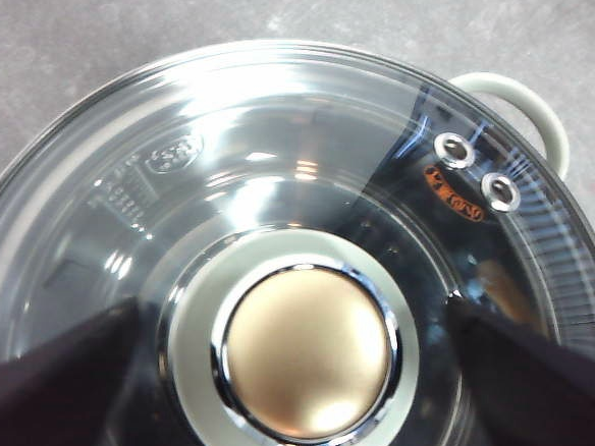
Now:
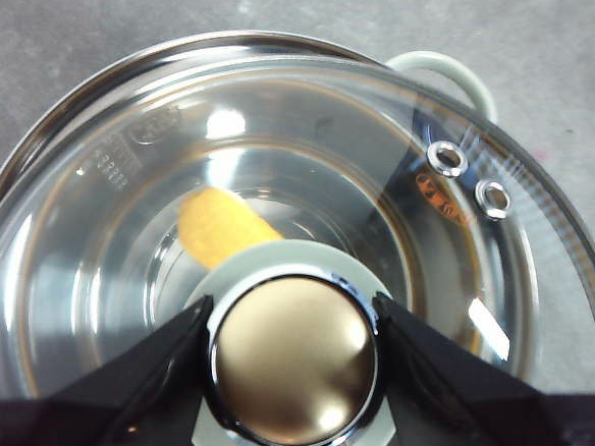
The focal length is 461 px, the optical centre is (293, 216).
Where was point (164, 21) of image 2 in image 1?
[188, 38]
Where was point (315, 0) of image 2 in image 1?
[350, 16]
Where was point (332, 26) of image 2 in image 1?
[368, 44]
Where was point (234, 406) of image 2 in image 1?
moved
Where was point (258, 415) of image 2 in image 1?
moved
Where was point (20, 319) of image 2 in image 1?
hidden
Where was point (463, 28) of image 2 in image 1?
[511, 46]
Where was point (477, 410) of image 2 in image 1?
on the gripper
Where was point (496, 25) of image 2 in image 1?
[548, 45]
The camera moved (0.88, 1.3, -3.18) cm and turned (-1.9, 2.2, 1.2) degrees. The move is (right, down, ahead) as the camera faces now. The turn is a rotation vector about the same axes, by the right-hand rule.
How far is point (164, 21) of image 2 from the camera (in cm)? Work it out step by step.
In image 1: (188, 38)
Lens distortion: small
Without the rotation = (188, 38) rotated by (1.9, -2.2, -1.2) degrees = (164, 21)
Disparity in x = 164 - 164 = 0 px, too small to triangulate
Depth by eye: about 37.3 cm
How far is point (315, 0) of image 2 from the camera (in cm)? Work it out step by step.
In image 1: (350, 16)
Lens distortion: small
Without the rotation = (350, 16) rotated by (1.9, -2.2, -1.2) degrees = (328, -3)
Disparity in x = 328 - 315 = 13 px
Pixels from centre = 328 - 293 = 35 px
Depth = (focal length * move right - pixels from centre * move ahead) / disparity = (461 * 0.88 - 35 * (-3.18)) / 13 = (405.68 - (-111.3)) / 13 = 516.98 / 13 = 39.8 cm
